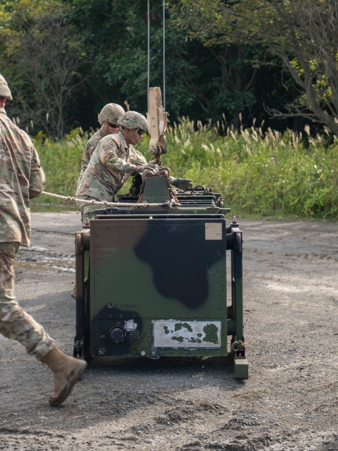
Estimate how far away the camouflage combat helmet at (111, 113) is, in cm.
853.9
